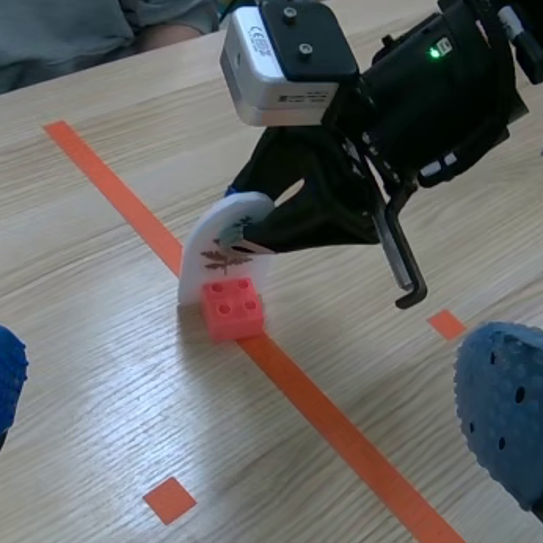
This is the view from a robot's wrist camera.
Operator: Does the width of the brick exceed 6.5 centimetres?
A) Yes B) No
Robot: B
